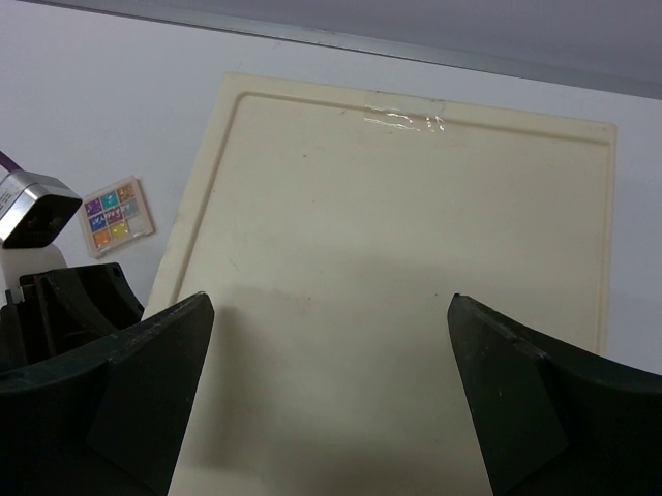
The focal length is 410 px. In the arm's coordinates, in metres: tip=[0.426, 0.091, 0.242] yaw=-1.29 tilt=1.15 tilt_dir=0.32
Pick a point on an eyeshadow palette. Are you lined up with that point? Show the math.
Eyeshadow palette: pixel (114, 214)
Spot straight below the gripper: (328, 304)
Error right in the image ≈ -0.253 m
Error up in the image ≈ 0.136 m
Image right, in the arm's axes = (cos(yaw), sin(yaw)) = (cos(-1.29), sin(-1.29)) = (0.277, -0.961)
Image up, in the arm's axes = (-sin(yaw), cos(yaw)) = (0.961, 0.277)
Move = error right × image right + error up × image up = -0.253 × (0.277, -0.961) + 0.136 × (0.961, 0.277) = (0.061, 0.281) m
Target = tip + move = (0.426, 0.091) + (0.061, 0.281) = (0.487, 0.372) m
Distance to move = √(0.061² + 0.281²) = 0.288 m
Lined up (within 0.02 m)? 0.288 ≥ 0.02, so no
